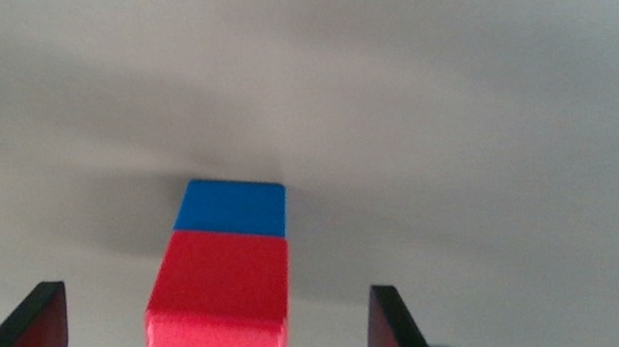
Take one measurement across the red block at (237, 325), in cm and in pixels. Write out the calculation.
Actual size ≈ 5.2 cm
Endpoints: (145, 318), (287, 329)
Size in the image = sqrt((287 - 145)^2 + (329 - 318)^2) = 142 px
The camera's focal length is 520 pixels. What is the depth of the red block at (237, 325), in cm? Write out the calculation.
Distance = focal length * actual size / size in the image = 520 * 5.2 / 142 = 19.0 cm
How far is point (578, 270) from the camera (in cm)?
27.4
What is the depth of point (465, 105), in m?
0.243
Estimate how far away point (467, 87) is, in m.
0.240
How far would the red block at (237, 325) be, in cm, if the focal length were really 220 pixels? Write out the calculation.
Distance = focal length * actual size / size in the image = 220 * 5.2 / 142 = 8.1 cm
